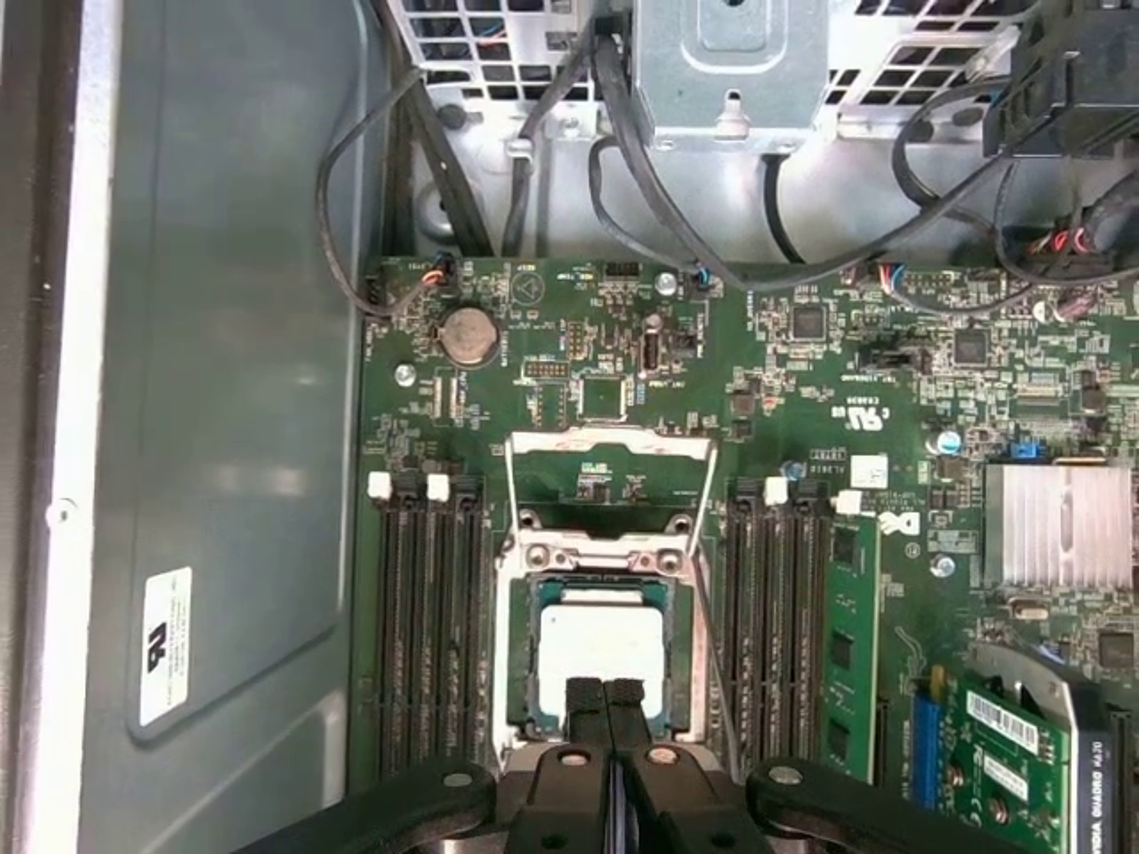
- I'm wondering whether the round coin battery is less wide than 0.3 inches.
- nope
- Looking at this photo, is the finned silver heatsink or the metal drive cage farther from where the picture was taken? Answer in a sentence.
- Comparing the metal drive cage and the finned silver heatsink, the more distant object is the finned silver heatsink.
